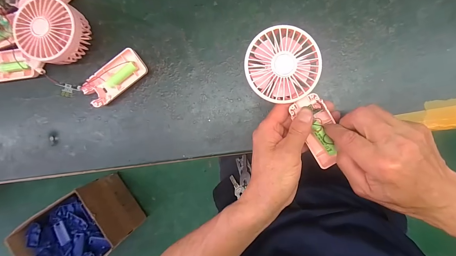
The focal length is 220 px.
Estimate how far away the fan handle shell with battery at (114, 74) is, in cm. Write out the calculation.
Edges: (90, 103), (143, 61)
Actual size ≈ 9.9 cm
Size in pixels = √((143 - 90)² + (103 - 61)²) = 68 px
Distance = focal length · actual size / size in pixels = 220 · 9.9 / 68 = 32.0 cm
